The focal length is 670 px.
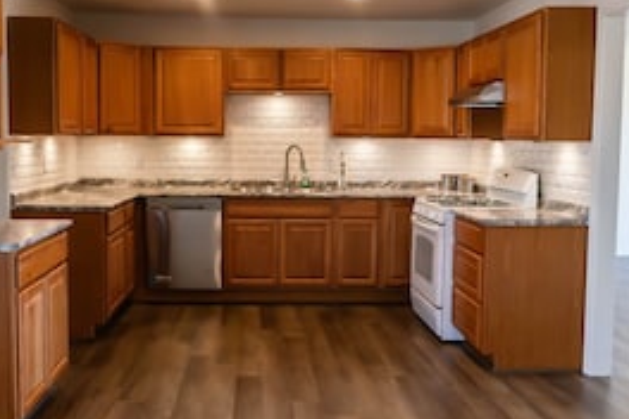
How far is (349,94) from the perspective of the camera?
5.69m

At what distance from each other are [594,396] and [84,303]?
3.13 meters

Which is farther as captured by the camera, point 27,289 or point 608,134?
point 608,134

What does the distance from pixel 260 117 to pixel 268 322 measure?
1.95 m

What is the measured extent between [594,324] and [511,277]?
56 cm

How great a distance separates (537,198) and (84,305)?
10.3 ft

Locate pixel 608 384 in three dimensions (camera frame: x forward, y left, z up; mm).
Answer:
(3847, -1642, -975)

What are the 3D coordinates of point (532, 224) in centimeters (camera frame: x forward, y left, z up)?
(390, -125, -8)

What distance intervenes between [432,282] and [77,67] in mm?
2922

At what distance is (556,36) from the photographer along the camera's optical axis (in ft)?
12.6

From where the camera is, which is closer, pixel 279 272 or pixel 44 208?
pixel 44 208

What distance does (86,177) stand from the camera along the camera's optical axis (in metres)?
5.73

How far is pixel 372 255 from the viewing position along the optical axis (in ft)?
17.9

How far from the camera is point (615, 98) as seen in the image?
3817 millimetres

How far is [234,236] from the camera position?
17.6 ft

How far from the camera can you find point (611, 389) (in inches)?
148

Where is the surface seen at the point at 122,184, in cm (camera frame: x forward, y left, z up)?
(579, 170, 23)

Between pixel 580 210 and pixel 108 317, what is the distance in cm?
313

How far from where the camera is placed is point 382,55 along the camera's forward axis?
5671 mm

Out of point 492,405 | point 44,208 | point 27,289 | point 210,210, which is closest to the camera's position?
point 27,289

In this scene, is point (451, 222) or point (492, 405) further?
point (451, 222)

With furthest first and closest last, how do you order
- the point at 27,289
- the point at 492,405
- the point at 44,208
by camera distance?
the point at 44,208 > the point at 492,405 > the point at 27,289

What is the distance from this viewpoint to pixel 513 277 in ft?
12.9
